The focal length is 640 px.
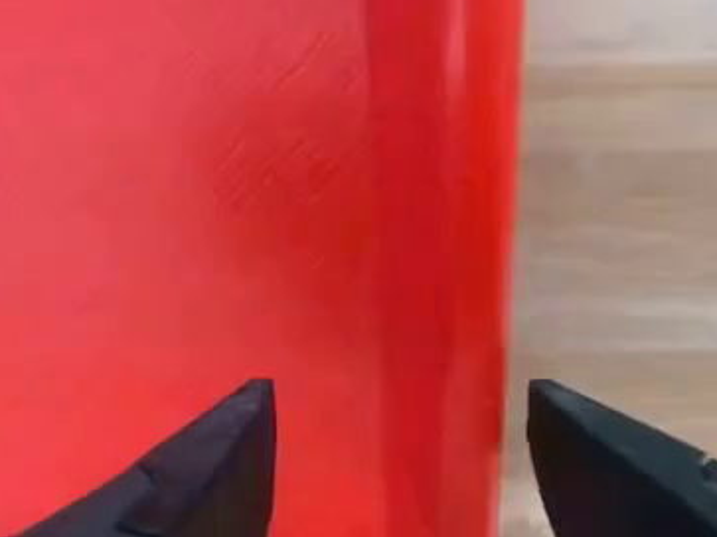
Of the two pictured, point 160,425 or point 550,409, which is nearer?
point 550,409

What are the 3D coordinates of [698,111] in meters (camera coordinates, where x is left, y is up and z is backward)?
(-0.053, 0.024, -0.101)

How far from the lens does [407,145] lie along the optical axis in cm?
11.2

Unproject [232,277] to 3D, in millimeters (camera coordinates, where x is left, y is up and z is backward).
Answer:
(24, -2, -123)

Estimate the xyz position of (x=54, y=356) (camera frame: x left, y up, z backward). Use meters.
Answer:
(0.064, -0.018, -0.133)

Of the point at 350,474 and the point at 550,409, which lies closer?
the point at 550,409

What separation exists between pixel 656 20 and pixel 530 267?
1.68 inches

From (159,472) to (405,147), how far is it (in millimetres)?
67

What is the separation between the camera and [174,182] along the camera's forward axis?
0.120m

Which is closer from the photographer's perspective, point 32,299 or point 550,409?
point 550,409

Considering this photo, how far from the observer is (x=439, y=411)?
0.409 ft

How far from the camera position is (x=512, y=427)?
126 millimetres

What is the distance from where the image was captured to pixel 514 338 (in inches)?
4.66

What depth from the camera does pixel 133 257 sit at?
4.91 inches

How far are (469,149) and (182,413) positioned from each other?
7.9 centimetres

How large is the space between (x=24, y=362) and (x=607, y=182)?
4.72 inches

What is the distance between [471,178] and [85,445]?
0.099 meters

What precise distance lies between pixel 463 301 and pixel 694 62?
5.2 cm

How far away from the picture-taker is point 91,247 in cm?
12.5

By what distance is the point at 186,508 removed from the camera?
0.064m

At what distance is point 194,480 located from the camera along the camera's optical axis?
7.0 centimetres
